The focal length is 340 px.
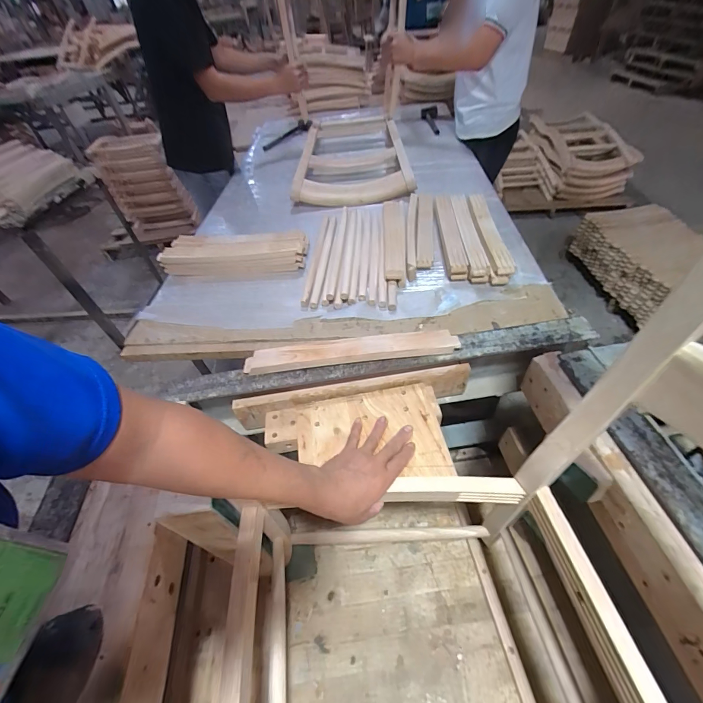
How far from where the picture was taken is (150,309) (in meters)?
0.86

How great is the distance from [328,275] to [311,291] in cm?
6.4

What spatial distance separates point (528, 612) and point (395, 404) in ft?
1.81

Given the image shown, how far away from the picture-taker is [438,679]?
2.150ft

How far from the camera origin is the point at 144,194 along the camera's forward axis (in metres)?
2.35

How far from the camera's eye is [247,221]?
1.20 meters

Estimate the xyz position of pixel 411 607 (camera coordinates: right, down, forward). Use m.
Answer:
(0.129, 0.551, 0.732)

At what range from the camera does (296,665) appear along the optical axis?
27.26 inches

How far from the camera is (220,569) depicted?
77.3 cm

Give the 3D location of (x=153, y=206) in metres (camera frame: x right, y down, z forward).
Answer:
(-1.397, -1.027, 2.408)

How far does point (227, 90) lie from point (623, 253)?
6.006 ft

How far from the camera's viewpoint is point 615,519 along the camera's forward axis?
475 mm

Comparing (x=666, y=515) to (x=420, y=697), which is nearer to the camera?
(x=666, y=515)

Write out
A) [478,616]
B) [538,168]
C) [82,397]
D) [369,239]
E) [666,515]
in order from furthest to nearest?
[538,168], [369,239], [478,616], [666,515], [82,397]

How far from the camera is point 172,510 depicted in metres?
0.46

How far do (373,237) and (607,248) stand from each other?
137.6 cm

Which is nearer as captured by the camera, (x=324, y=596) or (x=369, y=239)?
(x=324, y=596)

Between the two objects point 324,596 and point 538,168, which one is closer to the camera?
point 324,596

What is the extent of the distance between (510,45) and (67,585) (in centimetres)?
171.5

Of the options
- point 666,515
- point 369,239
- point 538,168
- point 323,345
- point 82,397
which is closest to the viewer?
point 82,397

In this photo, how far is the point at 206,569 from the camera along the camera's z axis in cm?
76.7

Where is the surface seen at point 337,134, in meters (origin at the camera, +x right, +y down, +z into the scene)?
(-0.059, -0.936, 1.471)

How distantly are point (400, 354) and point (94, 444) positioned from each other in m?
0.46
